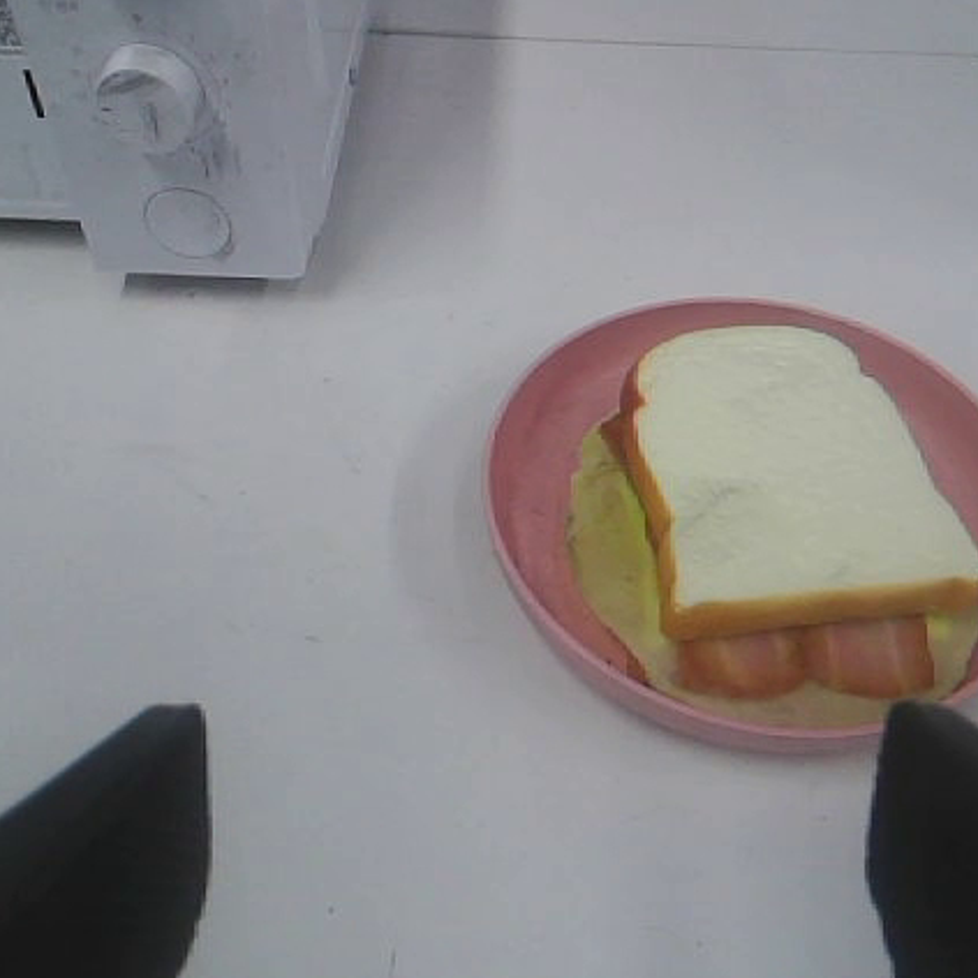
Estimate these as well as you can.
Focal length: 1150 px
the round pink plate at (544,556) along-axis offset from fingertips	0.29 meters
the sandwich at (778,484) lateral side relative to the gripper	right
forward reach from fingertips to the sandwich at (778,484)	0.27 meters
